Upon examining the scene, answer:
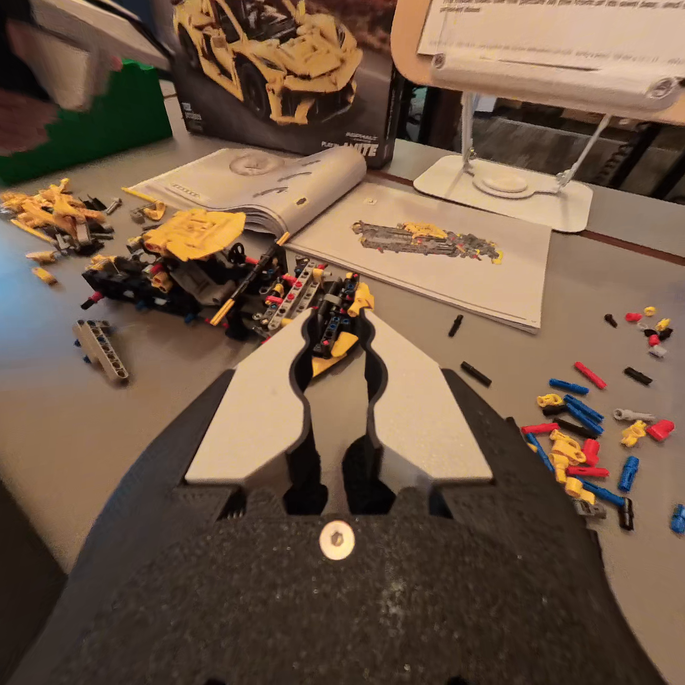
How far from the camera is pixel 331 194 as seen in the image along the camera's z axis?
0.353m

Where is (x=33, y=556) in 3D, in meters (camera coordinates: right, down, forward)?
(-0.147, 0.101, 0.136)

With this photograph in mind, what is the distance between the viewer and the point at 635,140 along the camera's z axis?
1300 mm

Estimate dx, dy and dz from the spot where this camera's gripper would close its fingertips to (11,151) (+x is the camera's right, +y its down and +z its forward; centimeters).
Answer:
(-25.3, -13.1, 6.8)

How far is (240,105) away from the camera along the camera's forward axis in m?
0.467

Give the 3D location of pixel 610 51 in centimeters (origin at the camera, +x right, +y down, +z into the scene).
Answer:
(22.9, -24.9, 24.5)

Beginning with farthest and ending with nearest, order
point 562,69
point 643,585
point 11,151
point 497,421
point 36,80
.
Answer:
point 562,69
point 11,151
point 36,80
point 643,585
point 497,421

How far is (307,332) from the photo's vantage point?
0.116 meters

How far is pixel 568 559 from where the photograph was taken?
5.1cm

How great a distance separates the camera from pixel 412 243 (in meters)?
0.323

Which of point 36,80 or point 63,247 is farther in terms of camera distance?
point 63,247

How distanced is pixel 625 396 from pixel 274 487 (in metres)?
0.261

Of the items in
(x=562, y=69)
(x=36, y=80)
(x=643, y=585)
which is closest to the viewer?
(x=643, y=585)

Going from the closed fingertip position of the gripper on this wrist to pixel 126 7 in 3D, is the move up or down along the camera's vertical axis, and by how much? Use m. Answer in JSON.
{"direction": "up", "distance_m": 1.053}

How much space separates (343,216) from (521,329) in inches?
9.30

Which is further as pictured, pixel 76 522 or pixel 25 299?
pixel 25 299

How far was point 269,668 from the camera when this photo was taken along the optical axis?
3.7 cm

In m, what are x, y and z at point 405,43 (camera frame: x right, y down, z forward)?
(0.071, -0.334, 0.322)

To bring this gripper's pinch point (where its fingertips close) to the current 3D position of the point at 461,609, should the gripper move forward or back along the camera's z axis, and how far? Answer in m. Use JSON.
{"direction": "back", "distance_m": 0.110}

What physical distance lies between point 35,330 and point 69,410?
0.098m

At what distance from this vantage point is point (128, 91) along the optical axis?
1.454 ft

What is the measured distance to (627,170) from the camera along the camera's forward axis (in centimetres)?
137.3

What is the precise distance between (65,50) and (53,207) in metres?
0.214

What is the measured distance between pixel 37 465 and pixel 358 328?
216 mm

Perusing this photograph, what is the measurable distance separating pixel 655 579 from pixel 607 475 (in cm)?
4.7

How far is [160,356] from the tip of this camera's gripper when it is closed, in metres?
0.157

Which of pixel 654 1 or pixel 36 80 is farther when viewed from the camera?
pixel 654 1
